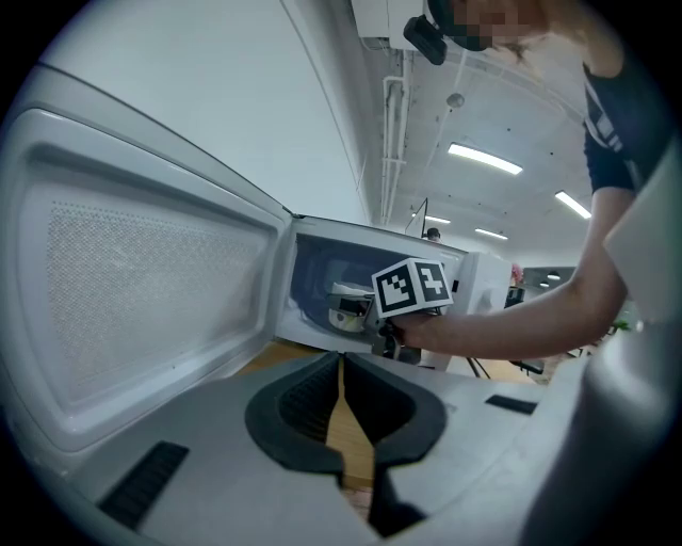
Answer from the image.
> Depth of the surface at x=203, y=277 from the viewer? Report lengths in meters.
The depth is 0.14 m.
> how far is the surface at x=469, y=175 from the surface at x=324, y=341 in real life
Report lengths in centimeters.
Roughly 479 cm in a straight line.
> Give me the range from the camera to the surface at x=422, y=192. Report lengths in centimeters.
441 cm, roughly.
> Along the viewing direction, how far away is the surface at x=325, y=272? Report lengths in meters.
0.56 m from the camera.
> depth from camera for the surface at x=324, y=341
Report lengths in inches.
The surface at x=324, y=341 sits about 11 in away.
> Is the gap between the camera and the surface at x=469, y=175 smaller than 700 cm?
Yes
